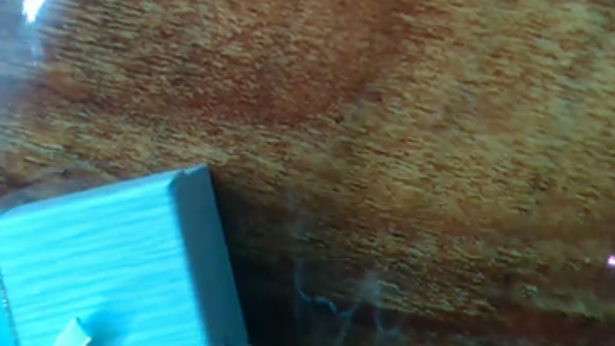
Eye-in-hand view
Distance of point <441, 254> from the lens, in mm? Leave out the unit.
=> 326
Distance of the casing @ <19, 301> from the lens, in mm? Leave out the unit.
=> 264
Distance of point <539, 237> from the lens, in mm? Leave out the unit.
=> 319
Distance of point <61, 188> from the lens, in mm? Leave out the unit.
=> 349
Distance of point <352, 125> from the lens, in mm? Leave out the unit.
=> 324
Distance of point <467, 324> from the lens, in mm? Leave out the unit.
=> 329
